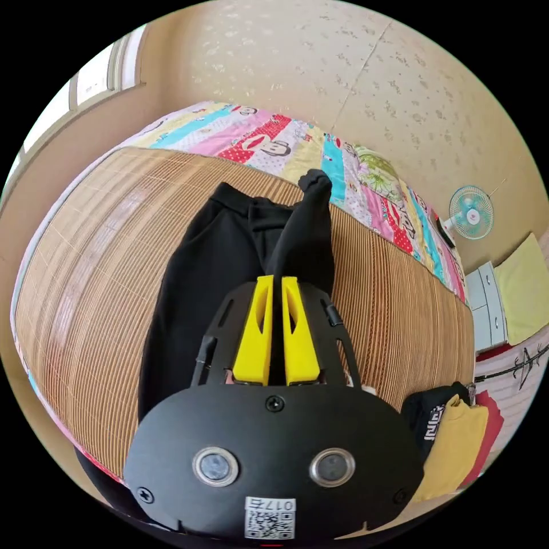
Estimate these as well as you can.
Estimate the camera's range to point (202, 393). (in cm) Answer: 4.5 centimeters
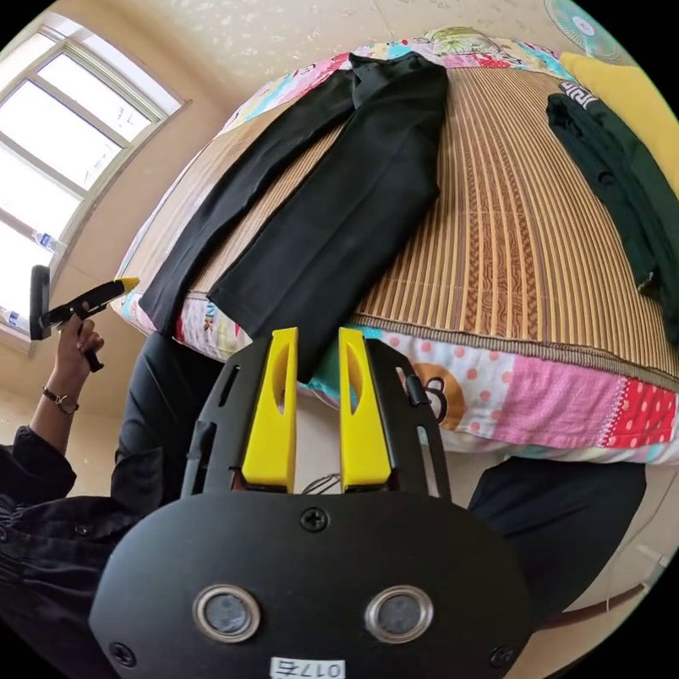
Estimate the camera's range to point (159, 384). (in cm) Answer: 32.6 centimeters
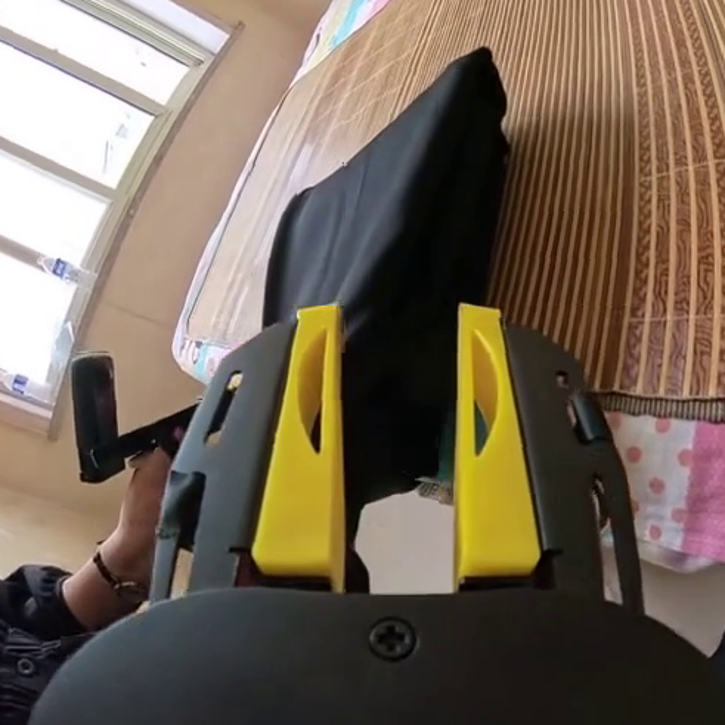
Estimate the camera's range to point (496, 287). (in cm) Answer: 26.8 centimeters
